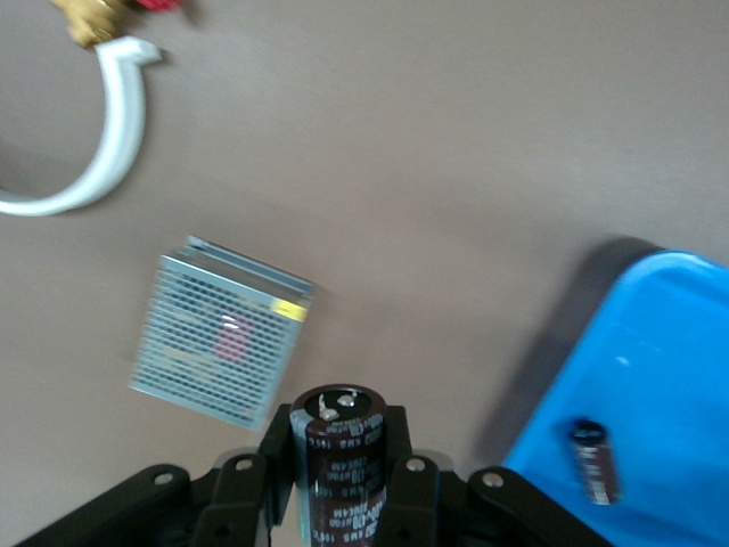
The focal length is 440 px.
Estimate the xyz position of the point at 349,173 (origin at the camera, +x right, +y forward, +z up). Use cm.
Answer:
(-1.3, 31.0, 7.3)

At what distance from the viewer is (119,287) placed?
340 millimetres

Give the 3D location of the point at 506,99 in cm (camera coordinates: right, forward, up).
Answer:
(9.2, 29.2, 11.9)

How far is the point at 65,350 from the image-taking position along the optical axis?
35.8 centimetres

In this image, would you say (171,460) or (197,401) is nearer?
(197,401)

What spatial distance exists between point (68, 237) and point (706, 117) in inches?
18.04

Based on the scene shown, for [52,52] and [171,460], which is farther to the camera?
[171,460]

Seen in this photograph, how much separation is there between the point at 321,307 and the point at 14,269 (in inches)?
9.45

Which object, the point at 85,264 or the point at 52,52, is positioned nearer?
the point at 52,52

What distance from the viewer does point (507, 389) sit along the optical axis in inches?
14.02

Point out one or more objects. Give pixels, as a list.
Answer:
- silver mesh box (218,342)

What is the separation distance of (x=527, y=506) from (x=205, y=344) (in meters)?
0.26

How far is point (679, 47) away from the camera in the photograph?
0.916 feet

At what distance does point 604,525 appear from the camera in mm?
386

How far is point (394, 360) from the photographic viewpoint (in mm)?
352

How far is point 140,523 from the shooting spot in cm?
9.8

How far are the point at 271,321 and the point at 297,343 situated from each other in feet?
0.18

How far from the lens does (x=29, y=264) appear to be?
1.105ft
